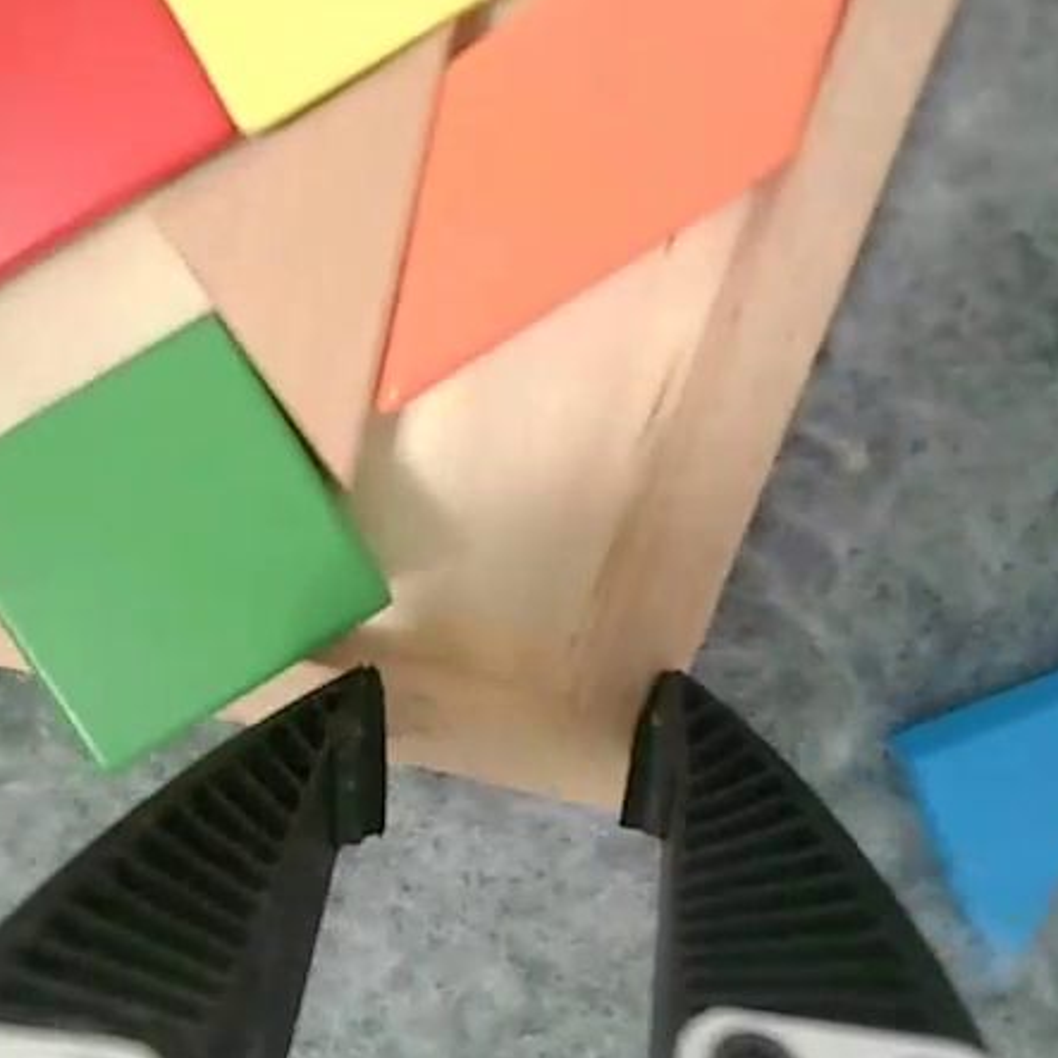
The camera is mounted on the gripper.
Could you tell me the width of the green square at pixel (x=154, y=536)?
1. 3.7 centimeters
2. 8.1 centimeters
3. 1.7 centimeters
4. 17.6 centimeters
1
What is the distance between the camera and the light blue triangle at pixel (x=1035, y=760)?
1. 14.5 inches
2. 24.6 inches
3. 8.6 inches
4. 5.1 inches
4
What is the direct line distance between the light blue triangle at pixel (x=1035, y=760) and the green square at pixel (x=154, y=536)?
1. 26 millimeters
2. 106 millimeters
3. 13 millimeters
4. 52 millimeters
2
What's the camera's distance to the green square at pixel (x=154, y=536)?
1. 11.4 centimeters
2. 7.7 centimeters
1
